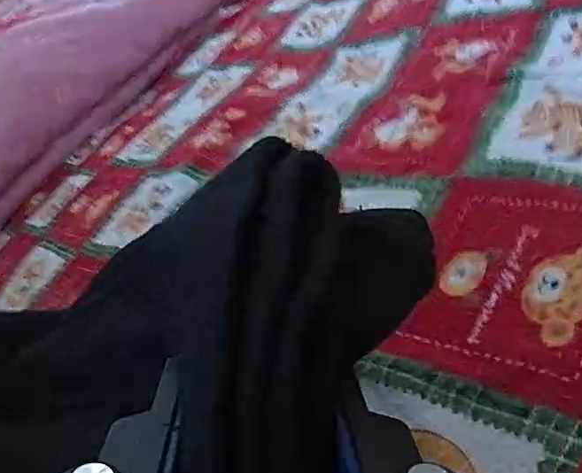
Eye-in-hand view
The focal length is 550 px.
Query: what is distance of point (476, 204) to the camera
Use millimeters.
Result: Approximately 229 millimetres
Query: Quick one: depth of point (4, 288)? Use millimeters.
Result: Approximately 461 millimetres
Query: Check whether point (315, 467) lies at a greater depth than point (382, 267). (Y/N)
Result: N
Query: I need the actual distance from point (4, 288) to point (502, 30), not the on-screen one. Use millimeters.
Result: Approximately 468 millimetres
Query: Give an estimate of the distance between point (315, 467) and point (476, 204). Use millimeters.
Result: Approximately 162 millimetres
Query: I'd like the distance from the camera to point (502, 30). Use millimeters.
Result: Approximately 319 millimetres
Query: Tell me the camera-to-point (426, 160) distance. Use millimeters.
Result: Approximately 269 millimetres
